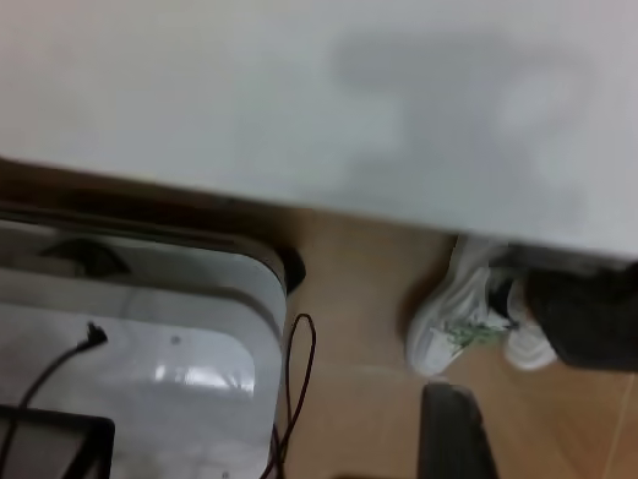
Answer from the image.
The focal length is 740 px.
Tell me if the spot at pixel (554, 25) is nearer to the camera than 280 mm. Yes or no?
No
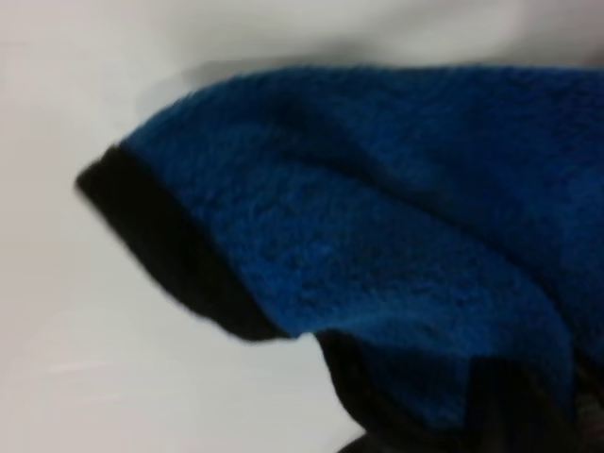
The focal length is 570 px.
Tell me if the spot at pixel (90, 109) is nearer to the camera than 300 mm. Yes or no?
Yes
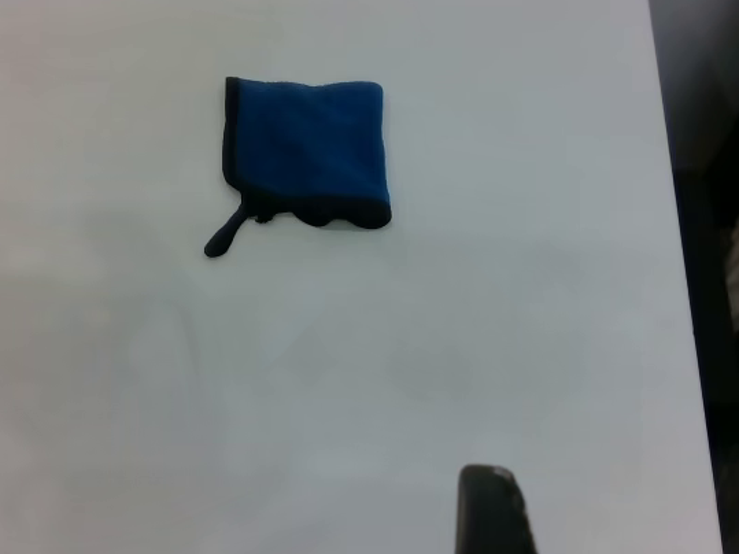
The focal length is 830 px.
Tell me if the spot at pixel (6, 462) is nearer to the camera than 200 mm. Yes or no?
No
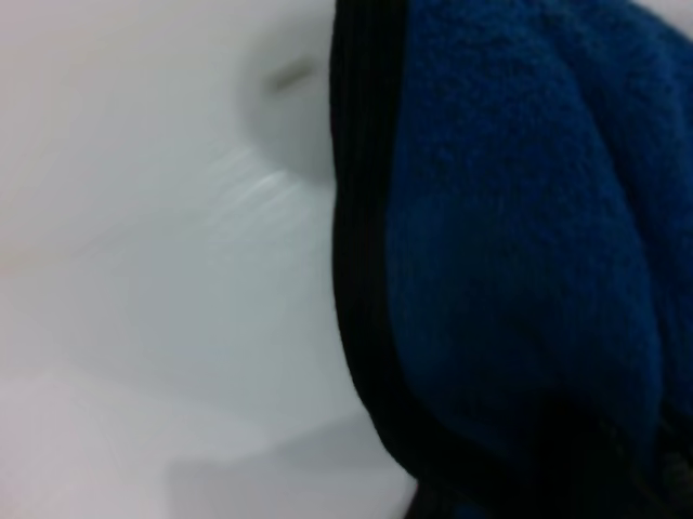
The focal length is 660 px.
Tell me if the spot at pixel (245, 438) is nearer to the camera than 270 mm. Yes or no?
Yes
